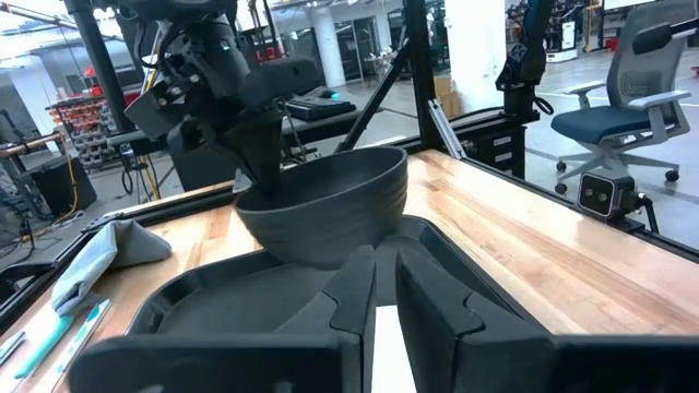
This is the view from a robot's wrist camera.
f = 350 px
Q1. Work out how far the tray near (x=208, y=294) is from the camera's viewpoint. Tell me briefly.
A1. 43.2 centimeters from the camera.

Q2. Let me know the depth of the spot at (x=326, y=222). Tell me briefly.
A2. 24.6 centimeters from the camera.

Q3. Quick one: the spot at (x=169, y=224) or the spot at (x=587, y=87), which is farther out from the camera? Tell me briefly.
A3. The spot at (x=587, y=87).

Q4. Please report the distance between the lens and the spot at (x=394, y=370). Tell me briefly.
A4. Maybe 28.3 centimeters.

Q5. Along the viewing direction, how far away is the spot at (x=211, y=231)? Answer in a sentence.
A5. The spot at (x=211, y=231) sits about 61.0 centimeters away.

